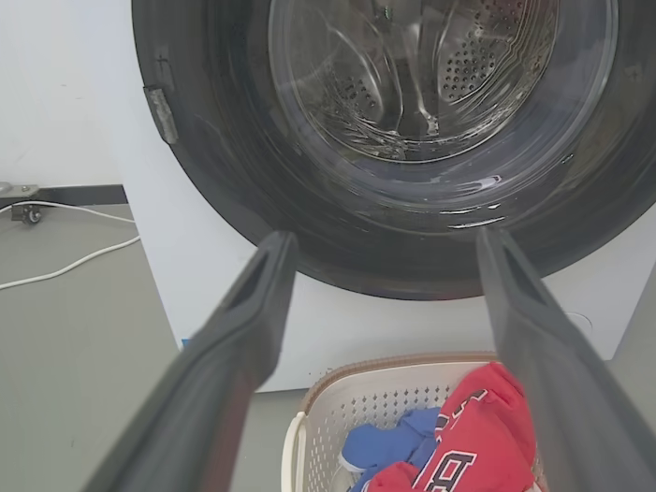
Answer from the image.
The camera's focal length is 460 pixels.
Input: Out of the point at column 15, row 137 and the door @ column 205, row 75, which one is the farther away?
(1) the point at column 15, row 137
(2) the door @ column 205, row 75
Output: 1
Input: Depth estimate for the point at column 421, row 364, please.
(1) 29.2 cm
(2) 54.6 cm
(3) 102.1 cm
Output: 2
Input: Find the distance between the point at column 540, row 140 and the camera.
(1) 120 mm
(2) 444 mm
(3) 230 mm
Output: 2
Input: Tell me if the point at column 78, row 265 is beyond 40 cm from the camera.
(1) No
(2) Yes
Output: 2
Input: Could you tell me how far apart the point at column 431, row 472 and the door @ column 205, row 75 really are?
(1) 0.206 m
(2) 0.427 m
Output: 2
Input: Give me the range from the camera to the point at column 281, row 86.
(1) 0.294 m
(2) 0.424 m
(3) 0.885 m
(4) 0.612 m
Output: 2
